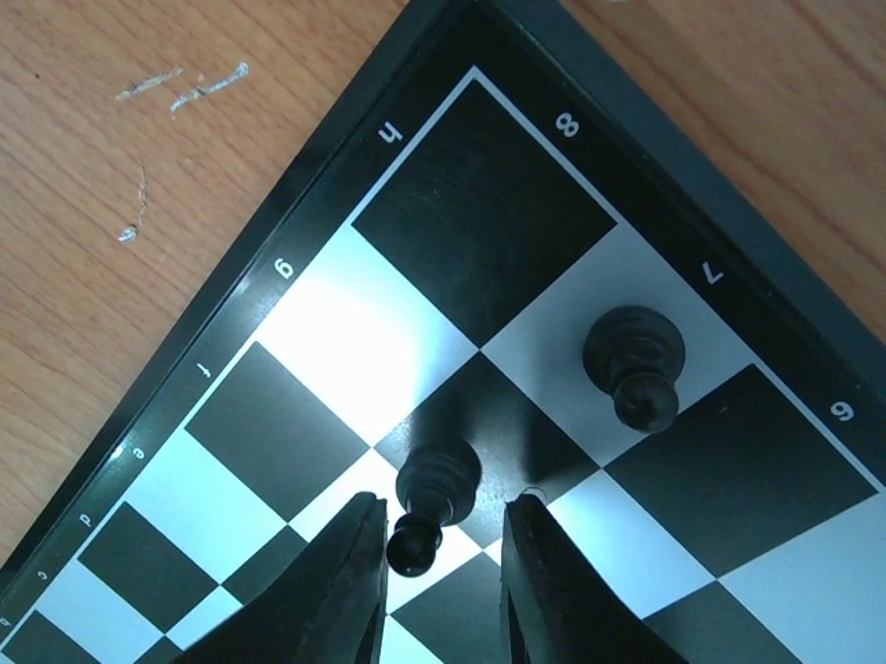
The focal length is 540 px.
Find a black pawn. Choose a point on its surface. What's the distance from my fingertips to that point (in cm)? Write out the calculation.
Where the fingertips would meet: pixel (449, 523), depth ≈ 9.5 cm
Black pawn: pixel (432, 491), depth ≈ 9.9 cm
Forward = object depth − fingertip depth = 9.9 − 9.5 = 0.4 cm
Right of the fingertips ≈ -0.3 cm
Down from the fingertips ≈ -0.4 cm
Distance = √(forward² + right² + down²) = √(0.4² + (-0.3)² + (-0.4)²) = 0.6 cm
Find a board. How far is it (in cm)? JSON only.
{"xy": [457, 222], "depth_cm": 9.0}
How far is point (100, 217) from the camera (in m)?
0.126
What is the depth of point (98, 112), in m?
0.117
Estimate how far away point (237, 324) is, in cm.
10.7
